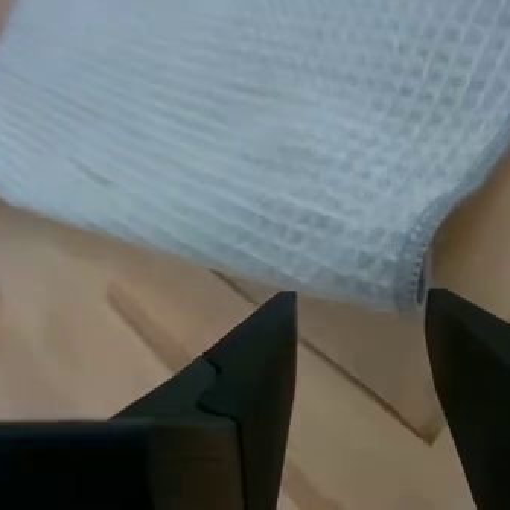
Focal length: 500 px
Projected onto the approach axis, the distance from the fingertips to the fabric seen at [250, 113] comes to 102mm.
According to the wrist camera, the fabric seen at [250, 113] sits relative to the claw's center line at 32mm up.
